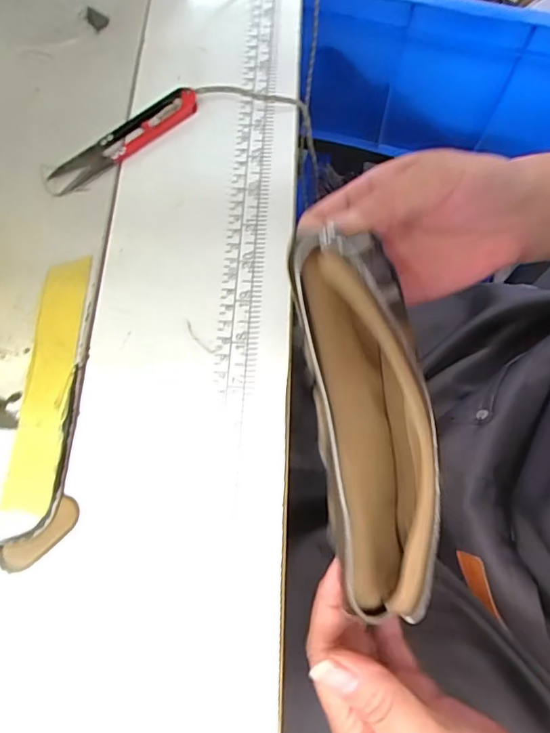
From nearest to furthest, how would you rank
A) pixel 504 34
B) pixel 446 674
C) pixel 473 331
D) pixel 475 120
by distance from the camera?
pixel 446 674, pixel 473 331, pixel 504 34, pixel 475 120

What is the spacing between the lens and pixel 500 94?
499 mm

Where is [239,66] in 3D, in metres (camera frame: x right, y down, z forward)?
(-0.025, -0.208, 0.333)

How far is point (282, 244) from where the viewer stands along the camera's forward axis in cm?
28.4

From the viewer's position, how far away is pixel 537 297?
1.307 feet

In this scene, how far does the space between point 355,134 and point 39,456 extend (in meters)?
0.548

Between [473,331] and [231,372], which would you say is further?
[473,331]

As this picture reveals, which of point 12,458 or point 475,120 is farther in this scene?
point 475,120

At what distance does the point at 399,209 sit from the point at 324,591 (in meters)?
0.190

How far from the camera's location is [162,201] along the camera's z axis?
29.2 centimetres

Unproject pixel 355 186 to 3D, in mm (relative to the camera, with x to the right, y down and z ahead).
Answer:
(43, -96, 256)

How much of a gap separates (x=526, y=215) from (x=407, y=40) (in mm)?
341

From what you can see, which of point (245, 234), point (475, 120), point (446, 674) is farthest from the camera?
point (475, 120)

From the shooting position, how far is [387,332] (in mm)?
188

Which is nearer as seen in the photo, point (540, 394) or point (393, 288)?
point (393, 288)

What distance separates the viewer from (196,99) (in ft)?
1.046

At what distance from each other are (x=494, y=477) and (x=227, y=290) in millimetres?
220

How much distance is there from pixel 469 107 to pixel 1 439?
555mm

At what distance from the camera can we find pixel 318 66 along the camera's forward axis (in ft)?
1.792

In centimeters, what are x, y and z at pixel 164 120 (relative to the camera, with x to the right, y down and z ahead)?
(-7.1, -15.9, 30.9)

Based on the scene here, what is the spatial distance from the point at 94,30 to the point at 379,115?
14.08 inches

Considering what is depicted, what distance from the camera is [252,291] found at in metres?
0.276

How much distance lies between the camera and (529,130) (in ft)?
1.717
